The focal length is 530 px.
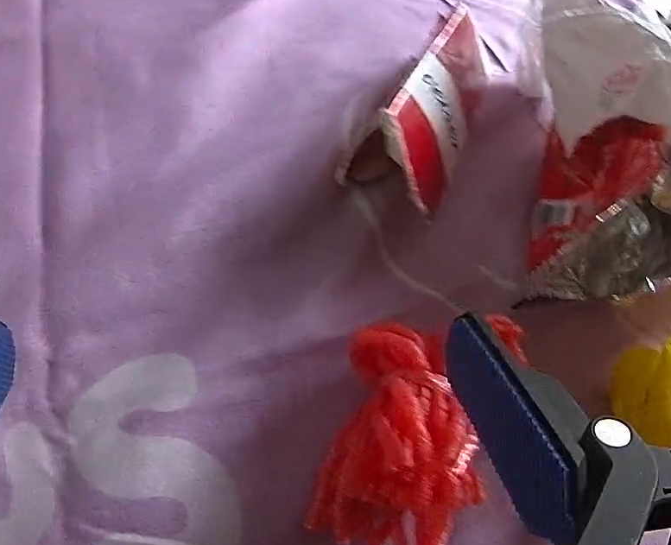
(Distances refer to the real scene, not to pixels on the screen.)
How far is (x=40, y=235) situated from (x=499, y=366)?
6.17 inches

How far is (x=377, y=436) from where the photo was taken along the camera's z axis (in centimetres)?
13.3

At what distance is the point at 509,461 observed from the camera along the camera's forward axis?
0.091 m

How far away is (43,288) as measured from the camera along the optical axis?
16.1 cm

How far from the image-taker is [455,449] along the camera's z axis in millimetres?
135

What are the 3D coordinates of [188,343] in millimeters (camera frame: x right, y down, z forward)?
(-45, 23, 163)

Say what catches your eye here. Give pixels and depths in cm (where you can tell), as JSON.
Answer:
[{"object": "torn foil snack bag", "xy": [628, 214]}, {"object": "small red-and-white carton", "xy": [433, 115], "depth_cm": 18.8}, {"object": "purple table", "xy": [144, 102], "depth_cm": 20.9}, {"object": "red tassel", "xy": [390, 456], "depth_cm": 12.9}]

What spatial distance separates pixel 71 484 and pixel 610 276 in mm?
197

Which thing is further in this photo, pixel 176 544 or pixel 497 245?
pixel 497 245

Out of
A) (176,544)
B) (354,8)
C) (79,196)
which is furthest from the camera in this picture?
(354,8)

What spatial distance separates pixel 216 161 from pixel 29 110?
9.0 centimetres

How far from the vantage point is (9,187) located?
176 mm

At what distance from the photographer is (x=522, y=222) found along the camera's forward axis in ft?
0.703

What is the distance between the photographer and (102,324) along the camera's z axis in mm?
160

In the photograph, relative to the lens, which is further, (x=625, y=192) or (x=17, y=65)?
(x=17, y=65)

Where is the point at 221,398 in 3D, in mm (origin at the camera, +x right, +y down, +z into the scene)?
(-33, 39, 157)

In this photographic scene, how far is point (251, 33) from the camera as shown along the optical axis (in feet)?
0.799

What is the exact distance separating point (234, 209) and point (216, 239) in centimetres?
1.5
